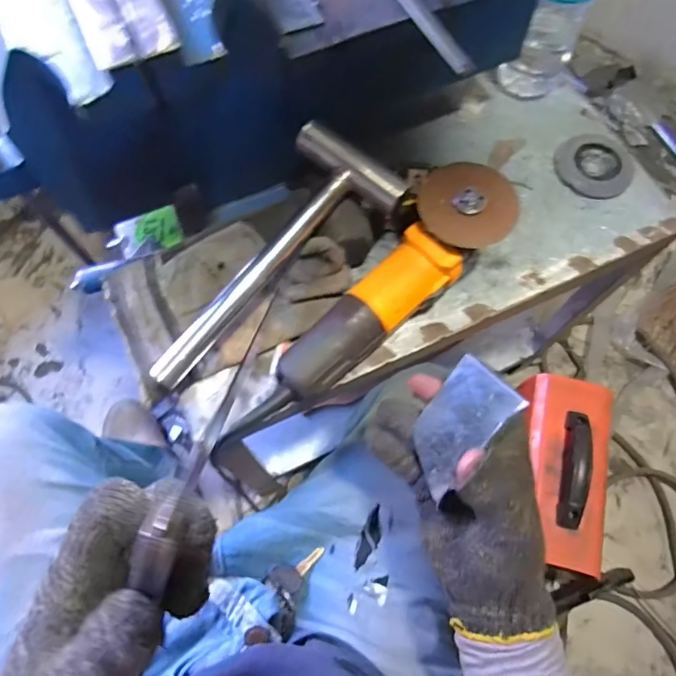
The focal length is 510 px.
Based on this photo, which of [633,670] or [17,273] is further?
[17,273]

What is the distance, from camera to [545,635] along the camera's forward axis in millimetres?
322

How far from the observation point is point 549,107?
0.646 meters

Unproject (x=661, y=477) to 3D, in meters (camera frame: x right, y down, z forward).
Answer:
(0.630, 0.272, 1.001)

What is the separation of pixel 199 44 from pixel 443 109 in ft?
1.320

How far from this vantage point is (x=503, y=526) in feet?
0.974

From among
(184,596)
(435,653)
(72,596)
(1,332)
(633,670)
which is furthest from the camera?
(1,332)

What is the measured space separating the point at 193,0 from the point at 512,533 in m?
0.415

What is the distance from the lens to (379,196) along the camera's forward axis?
1.638ft

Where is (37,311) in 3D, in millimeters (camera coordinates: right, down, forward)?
(-652, -58, 1114)

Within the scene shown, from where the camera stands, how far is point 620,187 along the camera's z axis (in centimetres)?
60.5

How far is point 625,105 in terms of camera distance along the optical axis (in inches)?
51.75

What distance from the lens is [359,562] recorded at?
484 millimetres

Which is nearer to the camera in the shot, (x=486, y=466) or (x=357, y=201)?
(x=486, y=466)

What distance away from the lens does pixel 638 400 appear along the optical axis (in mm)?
1081

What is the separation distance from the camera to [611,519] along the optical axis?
989mm

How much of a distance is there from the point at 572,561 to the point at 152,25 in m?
0.854

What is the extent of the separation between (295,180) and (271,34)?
0.179 meters

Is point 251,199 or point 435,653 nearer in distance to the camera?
point 435,653

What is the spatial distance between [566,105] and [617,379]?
0.653 meters

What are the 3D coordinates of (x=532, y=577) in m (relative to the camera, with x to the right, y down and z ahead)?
(0.121, 0.149, 0.321)

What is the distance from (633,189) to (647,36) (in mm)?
1069

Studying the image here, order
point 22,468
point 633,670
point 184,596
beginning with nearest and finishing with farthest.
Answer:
point 184,596
point 22,468
point 633,670
